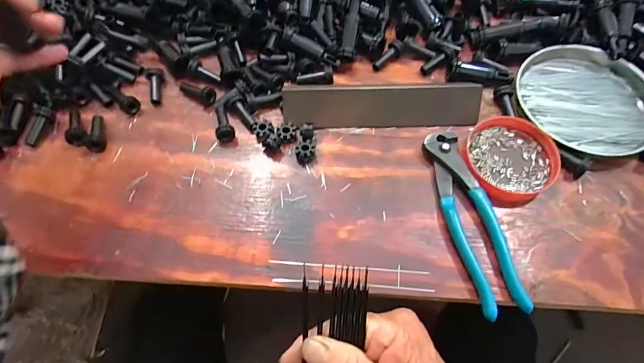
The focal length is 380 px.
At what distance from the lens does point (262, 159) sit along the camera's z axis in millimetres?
360

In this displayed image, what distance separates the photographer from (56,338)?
85.8 centimetres

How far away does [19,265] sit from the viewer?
0.869ft

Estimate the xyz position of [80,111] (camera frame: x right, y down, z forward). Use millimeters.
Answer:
(-242, -70, 379)

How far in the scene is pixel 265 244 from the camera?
0.32 meters

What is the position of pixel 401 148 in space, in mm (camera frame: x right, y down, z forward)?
(76, -31, 365)

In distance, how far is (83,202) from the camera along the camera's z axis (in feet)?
1.09

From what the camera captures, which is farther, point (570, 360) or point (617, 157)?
point (570, 360)

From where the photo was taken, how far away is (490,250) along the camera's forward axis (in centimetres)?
31.6

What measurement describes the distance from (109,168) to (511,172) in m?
0.37

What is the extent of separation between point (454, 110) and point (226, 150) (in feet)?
0.75

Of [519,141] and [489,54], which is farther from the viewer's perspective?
[489,54]

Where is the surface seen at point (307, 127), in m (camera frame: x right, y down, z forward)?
(-0.013, -0.050, 0.355)

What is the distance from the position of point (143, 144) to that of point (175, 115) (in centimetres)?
4.3

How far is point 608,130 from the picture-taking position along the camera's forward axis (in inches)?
14.77

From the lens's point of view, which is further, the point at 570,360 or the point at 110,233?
the point at 570,360

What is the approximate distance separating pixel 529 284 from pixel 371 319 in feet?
0.49

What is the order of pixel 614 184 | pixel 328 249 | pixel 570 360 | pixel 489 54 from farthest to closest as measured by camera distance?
1. pixel 570 360
2. pixel 489 54
3. pixel 614 184
4. pixel 328 249

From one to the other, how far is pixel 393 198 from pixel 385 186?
0.01 metres

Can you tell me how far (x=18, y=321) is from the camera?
71.8cm

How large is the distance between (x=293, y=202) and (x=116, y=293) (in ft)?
3.02

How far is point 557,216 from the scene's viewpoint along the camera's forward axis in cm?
34.0

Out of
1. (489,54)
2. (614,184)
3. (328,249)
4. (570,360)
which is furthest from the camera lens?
(570,360)
